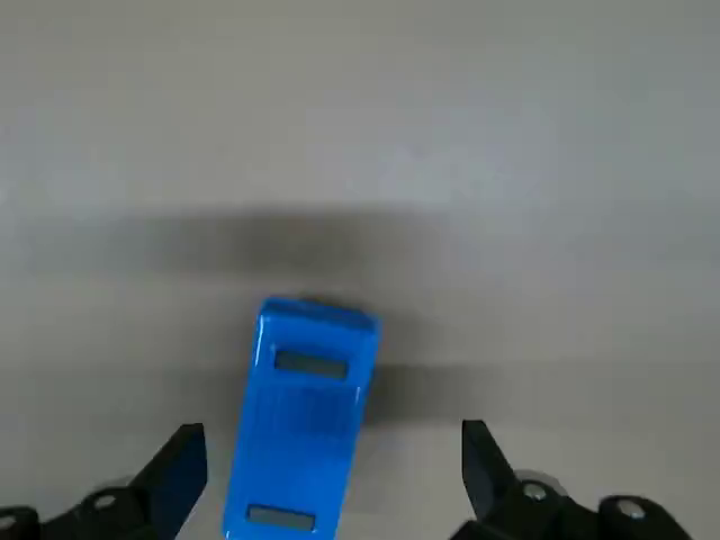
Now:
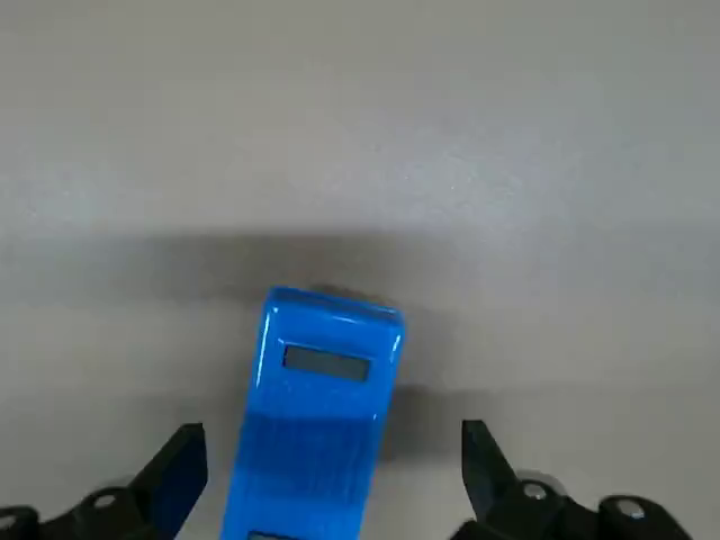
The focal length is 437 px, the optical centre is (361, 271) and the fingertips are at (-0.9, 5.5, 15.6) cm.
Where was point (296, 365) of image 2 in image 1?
[286, 366]
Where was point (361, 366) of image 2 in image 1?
[342, 366]
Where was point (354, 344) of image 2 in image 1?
[336, 349]
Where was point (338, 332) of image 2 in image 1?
[321, 339]
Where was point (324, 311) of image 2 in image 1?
[310, 320]
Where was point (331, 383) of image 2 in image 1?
[316, 381]
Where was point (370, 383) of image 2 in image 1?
[350, 381]
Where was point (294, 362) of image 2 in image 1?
[284, 364]
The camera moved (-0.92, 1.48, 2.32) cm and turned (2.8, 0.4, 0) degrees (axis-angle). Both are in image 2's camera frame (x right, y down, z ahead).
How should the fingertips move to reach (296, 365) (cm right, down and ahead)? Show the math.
Match in image 1: (286, 366)
Lens distortion: small
Without the rotation = (286, 366) rotated by (-2.8, -0.4, 0) degrees = (282, 389)
Disparity in y = 389 - 365 = 24 px
Pixels from centre = 389 - 271 = 118 px
Depth = (focal length * move down - pixels from centre * move ahead) / disparity = (437 * 1.48 - 118 * 2.32) / 24 = (646.76 - 273.76) / 24 = 373 / 24 = 15.5 cm
Right of the camera = (x - centre x) * depth / focal length = (296 - 361) * 15.5 / 437 = -2.3 cm
Down from the camera = (y - centre y) * depth / focal length = (365 - 271) * 15.5 / 437 = 3.3 cm
From the fingertips = (right, down, depth) - fingertips = (-2.3, 3.3, 15.5) - (-0.9, 5.5, 15.6) = (-1.4, -2.2, -0.1) cm
Between the fingers? no
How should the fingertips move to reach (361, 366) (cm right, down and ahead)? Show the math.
Match in image 1: (342, 366)
Lens distortion: small
Without the rotation = (342, 366) rotated by (-2.8, -0.4, 0) degrees = (339, 389)
Disparity in y = 389 - 366 = 23 px
Pixels from centre = 389 - 271 = 118 px
Depth = (focal length * move down - pixels from centre * move ahead) / disparity = (437 * 1.48 - 118 * 2.32) / 23 = (646.76 - 273.76) / 23 = 373 / 23 = 16.2 cm
Right of the camera = (x - centre x) * depth / focal length = (361 - 361) * 16.2 / 437 = 0.0 cm
Down from the camera = (y - centre y) * depth / focal length = (366 - 271) * 16.2 / 437 = 3.5 cm
From the fingertips = (right, down, depth) - fingertips = (0.0, 3.5, 16.2) - (-0.9, 5.5, 15.6) = (0.9, -2.0, 0.6) cm
Between the fingers? no
